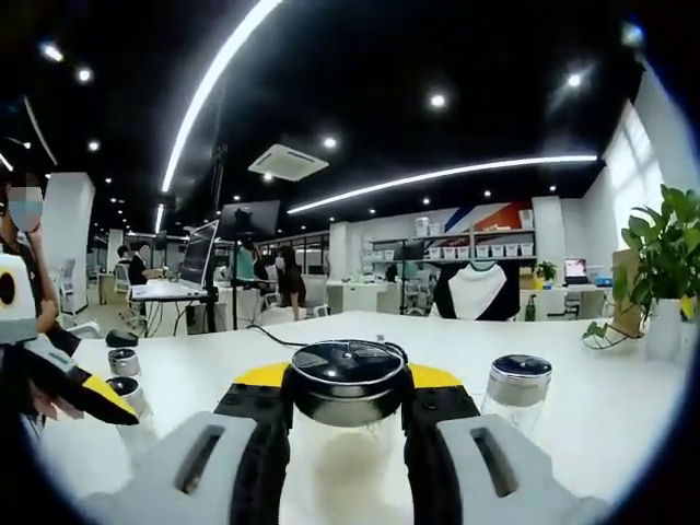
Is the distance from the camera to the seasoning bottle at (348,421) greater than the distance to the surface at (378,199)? no
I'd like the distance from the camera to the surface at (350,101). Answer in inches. 84.6 inches, roughly.
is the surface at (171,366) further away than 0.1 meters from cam yes
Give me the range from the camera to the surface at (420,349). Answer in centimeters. 53.4 centimeters or so.
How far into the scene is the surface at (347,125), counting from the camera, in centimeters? Roughly 261.0 centimeters from the viewpoint.
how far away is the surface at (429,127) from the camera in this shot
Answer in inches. About 101.5 inches.
